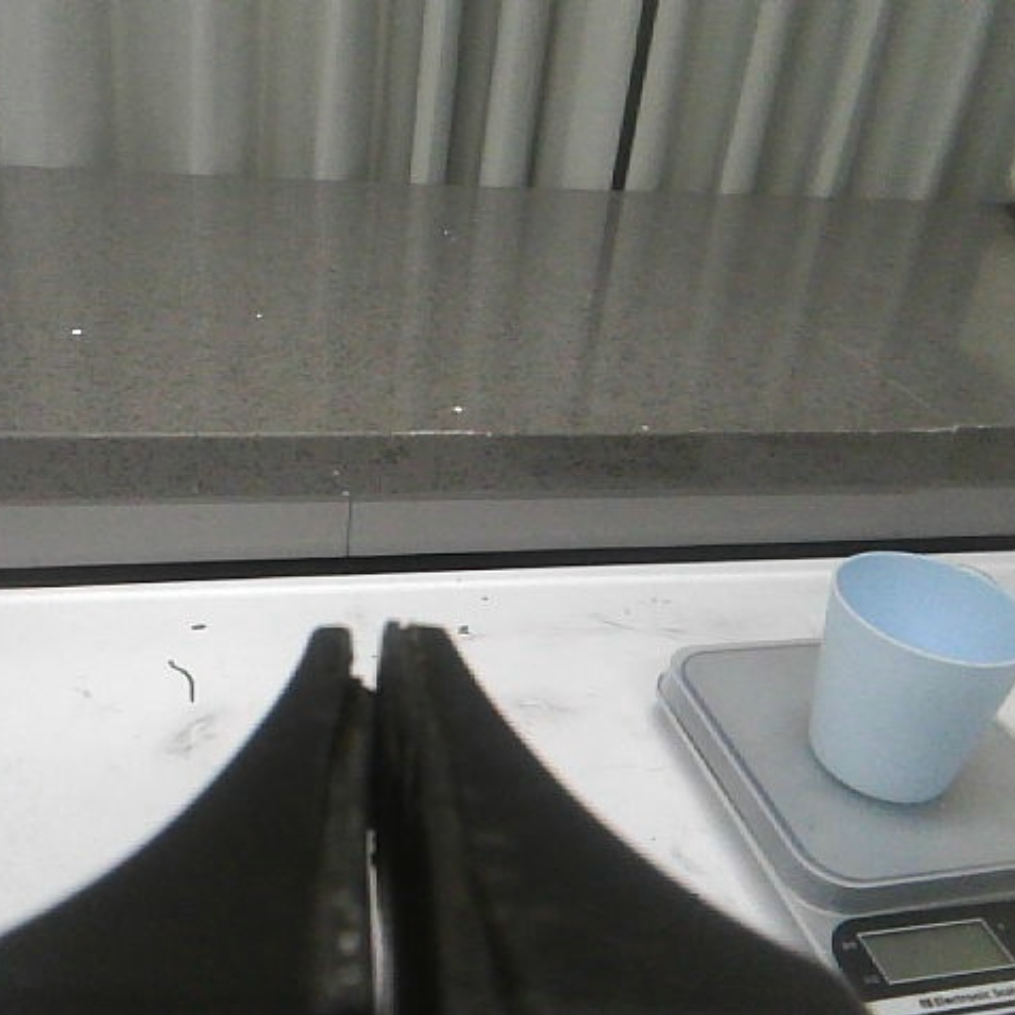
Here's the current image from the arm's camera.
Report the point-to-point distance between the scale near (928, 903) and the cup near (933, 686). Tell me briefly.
Somewhere around 8.8cm.
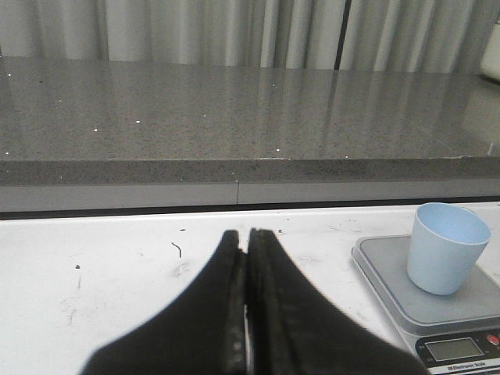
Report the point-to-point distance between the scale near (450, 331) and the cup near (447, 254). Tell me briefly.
Somewhere around 8.3cm.
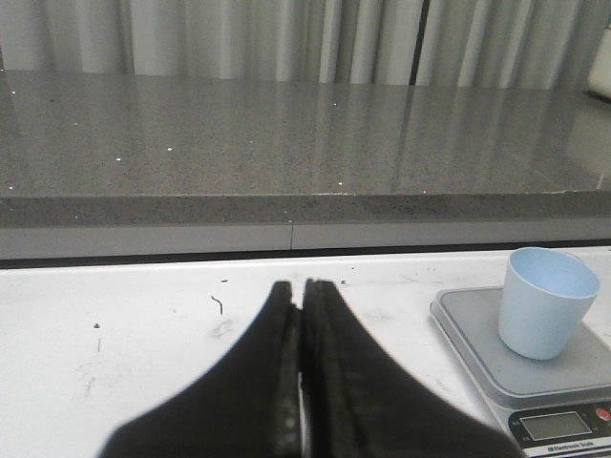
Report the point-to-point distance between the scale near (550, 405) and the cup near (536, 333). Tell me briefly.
Somewhere around 6.0cm.
